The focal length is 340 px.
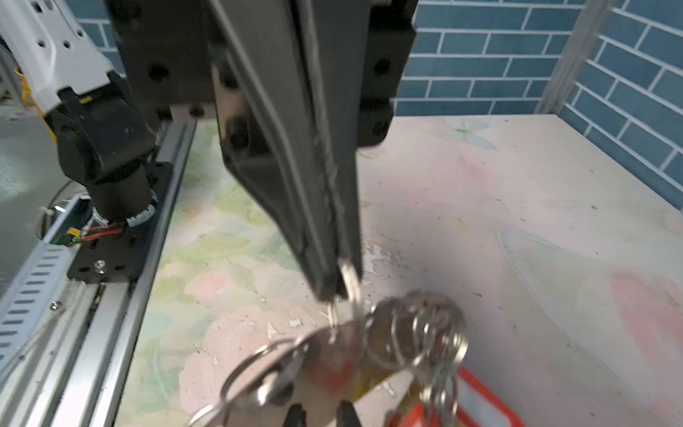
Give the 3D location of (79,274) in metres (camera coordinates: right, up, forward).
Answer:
(-0.271, -0.059, 0.333)

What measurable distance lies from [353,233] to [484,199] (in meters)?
0.476

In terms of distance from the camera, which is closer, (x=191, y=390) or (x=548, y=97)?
(x=191, y=390)

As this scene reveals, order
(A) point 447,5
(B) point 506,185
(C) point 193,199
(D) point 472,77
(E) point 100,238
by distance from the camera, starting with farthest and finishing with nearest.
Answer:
(D) point 472,77 > (A) point 447,5 > (B) point 506,185 > (C) point 193,199 > (E) point 100,238

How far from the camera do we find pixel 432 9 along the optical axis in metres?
0.628

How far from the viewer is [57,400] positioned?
0.856 ft

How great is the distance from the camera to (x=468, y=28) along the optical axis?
0.661 m

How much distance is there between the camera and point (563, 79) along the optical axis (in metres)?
0.741

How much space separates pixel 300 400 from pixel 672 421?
1.225ft

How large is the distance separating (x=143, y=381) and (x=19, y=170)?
385 millimetres

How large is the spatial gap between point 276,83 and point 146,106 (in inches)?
2.56

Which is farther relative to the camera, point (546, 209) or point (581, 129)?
point (581, 129)

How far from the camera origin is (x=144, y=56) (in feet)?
0.336

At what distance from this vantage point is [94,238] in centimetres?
36.6

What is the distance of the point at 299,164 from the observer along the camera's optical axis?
7.8 centimetres

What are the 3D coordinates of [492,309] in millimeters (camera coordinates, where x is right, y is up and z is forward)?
(155, -94, 370)

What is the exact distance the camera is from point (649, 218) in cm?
51.3

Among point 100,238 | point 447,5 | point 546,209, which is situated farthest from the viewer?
point 447,5

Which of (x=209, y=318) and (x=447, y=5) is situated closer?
(x=209, y=318)

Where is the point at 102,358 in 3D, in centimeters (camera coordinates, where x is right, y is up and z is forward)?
(-21.3, -12.1, 28.7)

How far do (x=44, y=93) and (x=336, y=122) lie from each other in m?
0.328

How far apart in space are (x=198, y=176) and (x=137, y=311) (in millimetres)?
214

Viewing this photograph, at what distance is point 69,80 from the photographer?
0.287 meters
